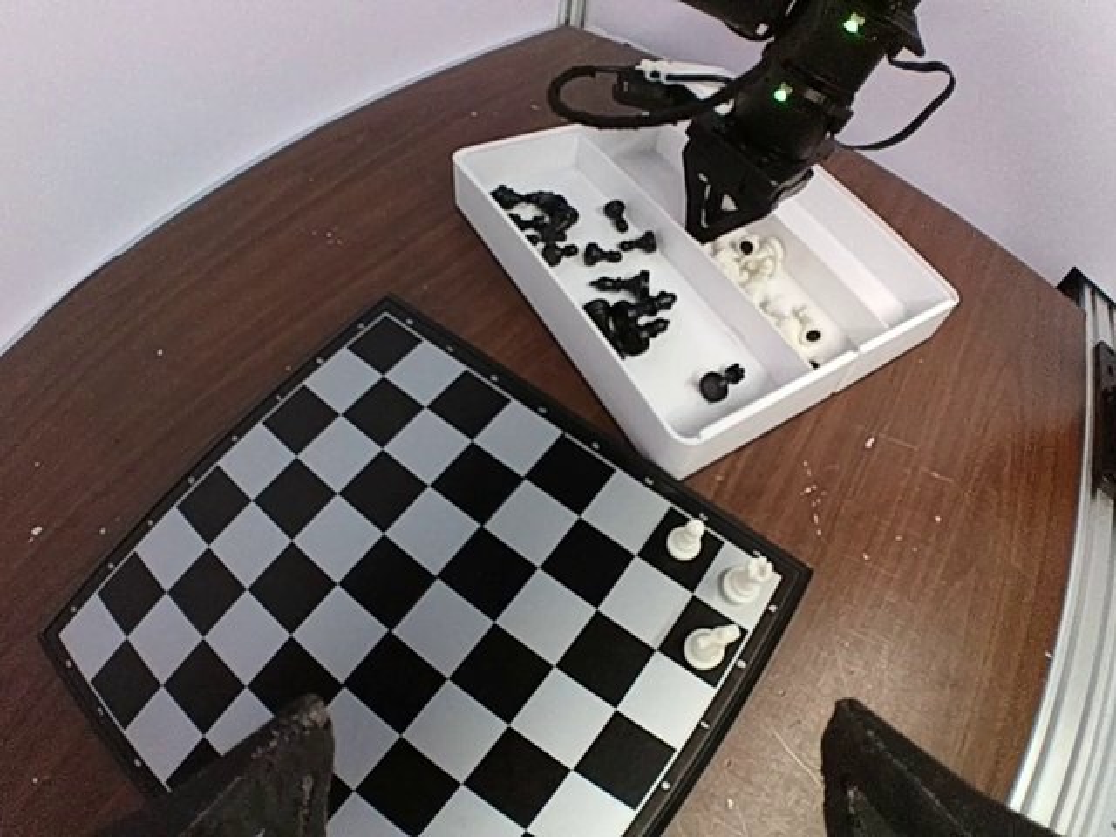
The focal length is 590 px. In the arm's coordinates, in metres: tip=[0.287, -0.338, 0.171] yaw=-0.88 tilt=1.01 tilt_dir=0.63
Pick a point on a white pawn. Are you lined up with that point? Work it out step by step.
White pawn: at (703, 649)
Where the gripper would land if it went straight down: (547, 760)
Error right in the image ≈ 0.061 m
Error up in the image ≈ 0.043 m
Image right, in the arm's axes = (cos(yaw), sin(yaw)) = (cos(-0.88), sin(-0.88)) = (0.637, -0.771)
Image up, in the arm's axes = (-sin(yaw), cos(yaw)) = (0.771, 0.637)
Move = error right · image right + error up · image up = 0.061 · (0.637, -0.771) + 0.043 · (0.771, 0.637) = (0.072, -0.020) m
Target = tip + move = (0.287, -0.338) + (0.072, -0.020) = (0.359, -0.358) m
Length of the move = √(0.072² + (-0.020)²) = 0.075 m
Lined up (within 0.02 m)? 0.075 ≥ 0.02, so no
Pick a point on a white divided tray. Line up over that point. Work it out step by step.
White divided tray: at (830, 278)
Where the gripper would land if it went straight down: (547, 760)
Error right in the image ≈ 0.180 m
Error up in the image ≈ 0.278 m
Image right, in the arm's axes = (cos(yaw), sin(yaw)) = (cos(-0.88), sin(-0.88)) = (0.637, -0.771)
Image up, in the arm's axes = (-sin(yaw), cos(yaw)) = (0.771, 0.637)
Move = error right · image right + error up · image up = 0.180 · (0.637, -0.771) + 0.278 · (0.771, 0.637) = (0.329, 0.038) m
Target = tip + move = (0.287, -0.338) + (0.329, 0.038) = (0.616, -0.300) m
Length of the move = √(0.329² + 0.038²) = 0.331 m
Lined up before the move (within 0.02 m)? 0.331 ≥ 0.02, so no
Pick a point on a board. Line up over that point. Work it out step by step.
Board: at (408, 544)
Where the gripper would land if it went straight down: (547, 760)
Error right in the image ≈ -0.065 m
Error up in the image ≈ 0.090 m
Image right, in the arm's axes = (cos(yaw), sin(yaw)) = (cos(-0.88), sin(-0.88)) = (0.637, -0.771)
Image up, in the arm's axes = (-sin(yaw), cos(yaw)) = (0.771, 0.637)
Move = error right · image right + error up · image up = -0.065 · (0.637, -0.771) + 0.090 · (0.771, 0.637) = (0.028, 0.107) m
Target = tip + move = (0.287, -0.338) + (0.028, 0.107) = (0.315, -0.231) m
Length of the move = √(0.028² + 0.107²) = 0.111 m
Lined up before the move (within 0.02 m)? 0.111 ≥ 0.02, so no
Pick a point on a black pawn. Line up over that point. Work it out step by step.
Black pawn: at (715, 384)
Where the gripper would land if it went straight down: (547, 760)
Error right in the image ≈ 0.088 m
Error up in the image ≈ 0.192 m
Image right, in the arm's axes = (cos(yaw), sin(yaw)) = (cos(-0.88), sin(-0.88)) = (0.637, -0.771)
Image up, in the arm's axes = (-sin(yaw), cos(yaw)) = (0.771, 0.637)
Move = error right · image right + error up · image up = 0.088 · (0.637, -0.771) + 0.192 · (0.771, 0.637) = (0.204, 0.054) m
Target = tip + move = (0.287, -0.338) + (0.204, 0.054) = (0.491, -0.284) m
Length of the move = √(0.204² + 0.054²) = 0.211 m
Lined up before the move (within 0.02 m)? 0.211 ≥ 0.02, so no
